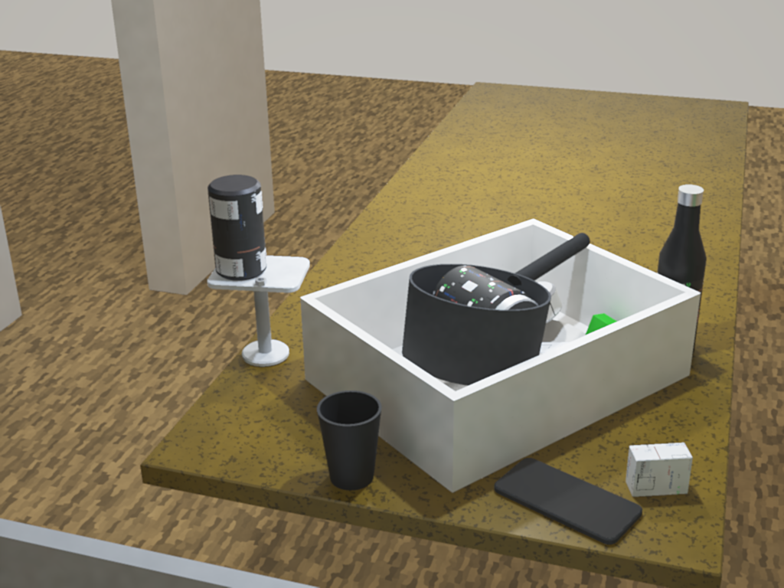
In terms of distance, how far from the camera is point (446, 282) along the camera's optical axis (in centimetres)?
127.7

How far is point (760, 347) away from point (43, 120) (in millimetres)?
3757

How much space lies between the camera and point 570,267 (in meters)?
1.480

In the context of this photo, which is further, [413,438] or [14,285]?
[14,285]

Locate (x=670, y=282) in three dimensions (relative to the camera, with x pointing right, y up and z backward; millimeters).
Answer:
(355, 15, -1347)

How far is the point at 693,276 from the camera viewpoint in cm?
135.4

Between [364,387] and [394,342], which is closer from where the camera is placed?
[364,387]

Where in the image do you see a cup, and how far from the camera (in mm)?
(350, 439), 1127 mm

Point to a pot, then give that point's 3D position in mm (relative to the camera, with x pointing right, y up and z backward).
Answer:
[478, 331], at (96, -42, -1183)

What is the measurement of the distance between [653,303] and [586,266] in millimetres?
120

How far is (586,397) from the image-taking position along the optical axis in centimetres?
125.2

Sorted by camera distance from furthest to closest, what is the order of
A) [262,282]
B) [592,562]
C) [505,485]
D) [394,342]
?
1. [394,342]
2. [262,282]
3. [505,485]
4. [592,562]

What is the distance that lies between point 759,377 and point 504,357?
6.978ft

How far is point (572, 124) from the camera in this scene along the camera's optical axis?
7.548 ft

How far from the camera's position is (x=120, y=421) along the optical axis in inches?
115.62

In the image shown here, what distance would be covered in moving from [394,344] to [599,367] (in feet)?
1.012

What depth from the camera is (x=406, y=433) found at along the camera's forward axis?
120.7 centimetres

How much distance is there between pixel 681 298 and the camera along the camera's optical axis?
51.46 inches

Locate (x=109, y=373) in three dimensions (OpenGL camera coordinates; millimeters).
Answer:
(-846, -238, -3167)
